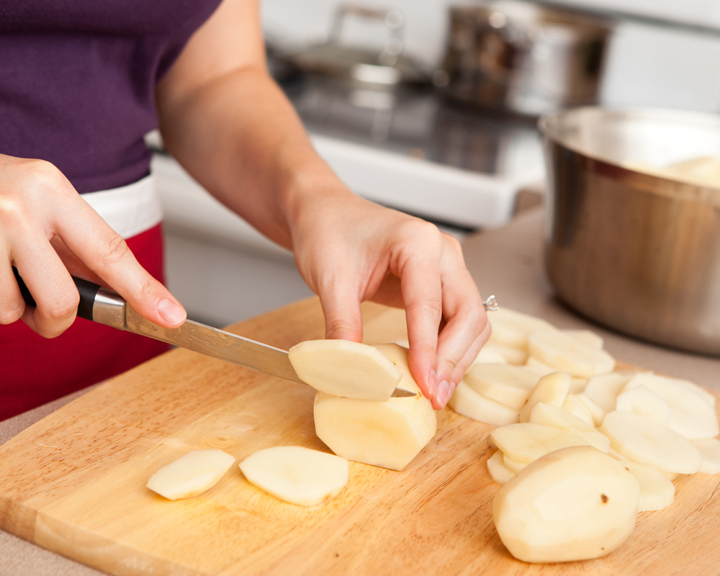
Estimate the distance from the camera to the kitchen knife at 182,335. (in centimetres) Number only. 52.0
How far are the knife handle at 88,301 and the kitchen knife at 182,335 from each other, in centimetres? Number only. 4.4
